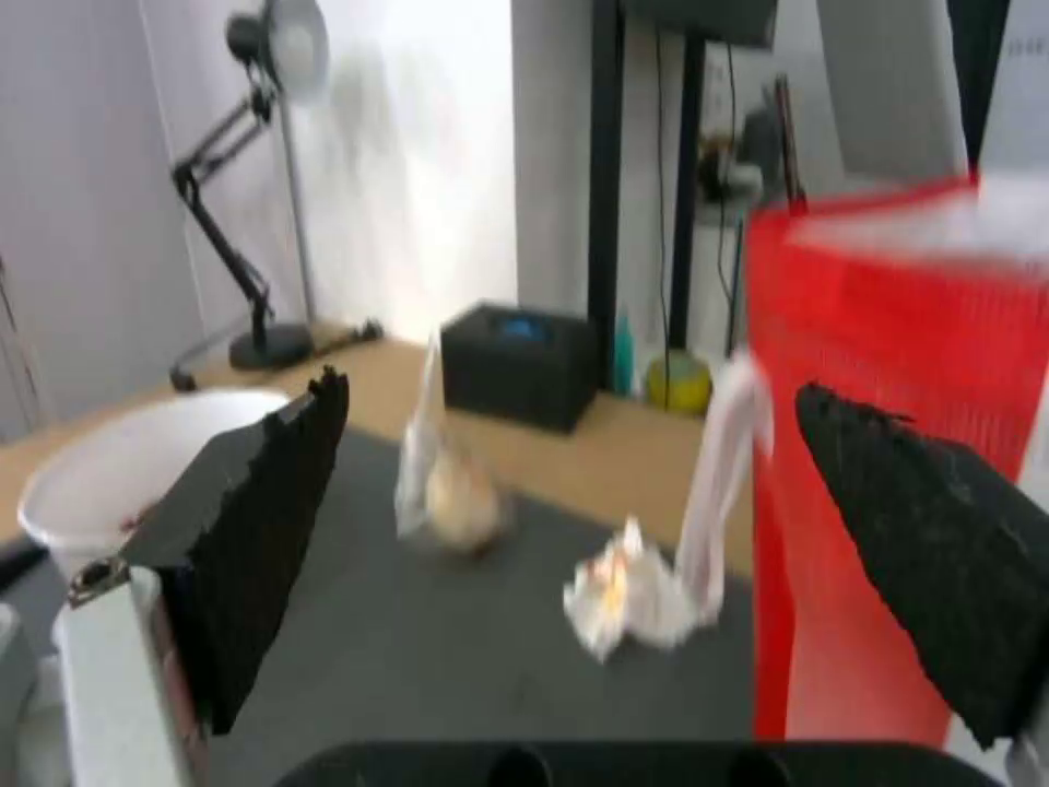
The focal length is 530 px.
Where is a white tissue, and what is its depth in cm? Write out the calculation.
Position in the image: (624, 591)
Edges: (578, 637), (669, 569)
Apparent size = √((669 - 578)² + (637 - 569)²) = 114 px
Actual size ≈ 9.7 cm
Distance from the camera = focal length × actual size / apparent size = 530 × 9.7 / 114 = 45.1 cm
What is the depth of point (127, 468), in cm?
55.4
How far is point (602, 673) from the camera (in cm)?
42.6
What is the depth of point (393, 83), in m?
0.91
